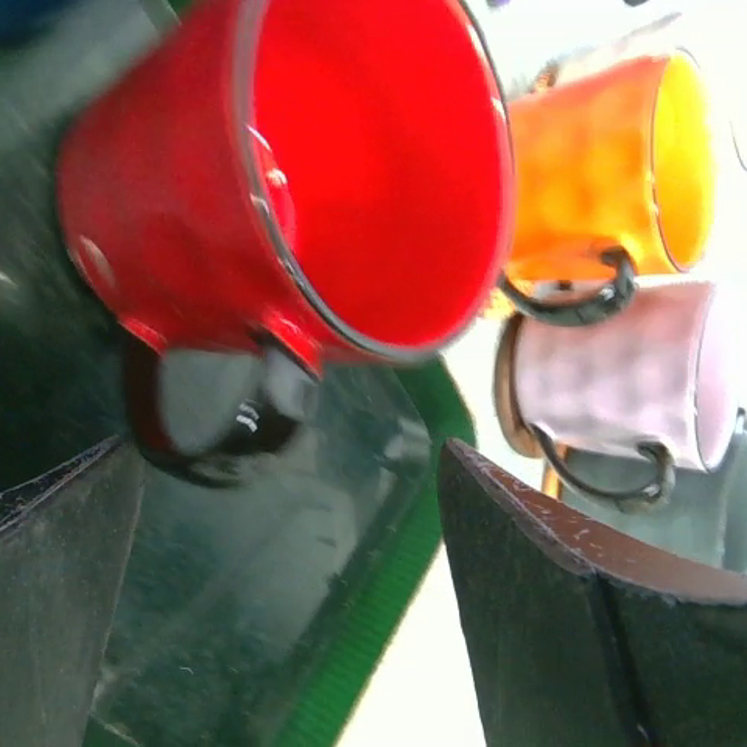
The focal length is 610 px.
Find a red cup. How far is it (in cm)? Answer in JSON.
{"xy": [287, 190], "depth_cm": 18.8}
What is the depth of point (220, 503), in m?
0.20
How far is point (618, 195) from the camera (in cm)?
22.4
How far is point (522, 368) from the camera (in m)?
0.31
